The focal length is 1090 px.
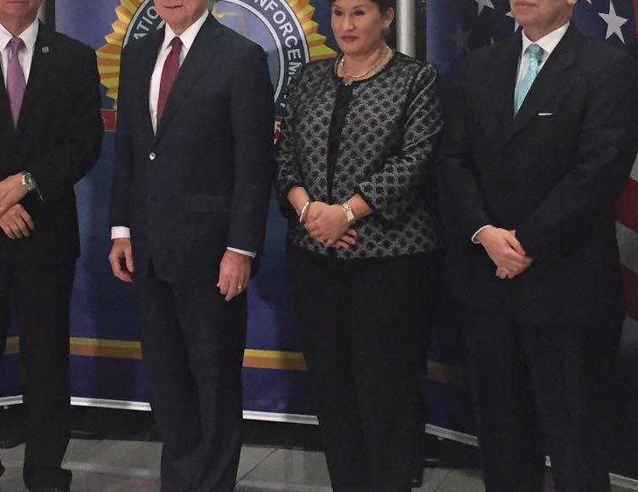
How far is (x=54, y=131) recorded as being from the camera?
129 inches

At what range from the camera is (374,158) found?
2.89 metres

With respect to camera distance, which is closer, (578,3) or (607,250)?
(607,250)

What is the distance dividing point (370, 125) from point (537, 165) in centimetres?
47

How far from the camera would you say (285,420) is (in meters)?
3.92

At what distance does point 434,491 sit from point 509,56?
160cm

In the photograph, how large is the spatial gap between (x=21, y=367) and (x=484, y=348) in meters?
2.06

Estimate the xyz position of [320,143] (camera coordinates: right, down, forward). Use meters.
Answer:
(0.00, -0.28, 2.94)

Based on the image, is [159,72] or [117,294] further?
[117,294]

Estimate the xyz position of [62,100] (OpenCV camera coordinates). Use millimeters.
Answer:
(-768, -434, 3268)

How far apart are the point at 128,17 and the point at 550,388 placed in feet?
6.66

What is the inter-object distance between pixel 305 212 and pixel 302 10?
3.43ft

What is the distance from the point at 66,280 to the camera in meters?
3.33

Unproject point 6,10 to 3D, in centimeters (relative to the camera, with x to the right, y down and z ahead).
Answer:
(-93, -70, 324)

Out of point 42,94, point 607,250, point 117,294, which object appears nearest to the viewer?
point 607,250

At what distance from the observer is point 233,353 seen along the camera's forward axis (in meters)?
3.16

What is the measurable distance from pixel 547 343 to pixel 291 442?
1.71 meters

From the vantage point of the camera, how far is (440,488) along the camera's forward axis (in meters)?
3.71

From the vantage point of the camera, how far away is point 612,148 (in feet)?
8.45

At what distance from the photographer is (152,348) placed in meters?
3.20

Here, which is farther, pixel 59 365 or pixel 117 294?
pixel 117 294

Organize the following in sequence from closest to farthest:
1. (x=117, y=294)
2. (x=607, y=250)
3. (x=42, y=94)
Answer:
(x=607, y=250)
(x=42, y=94)
(x=117, y=294)

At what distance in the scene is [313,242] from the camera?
2965mm
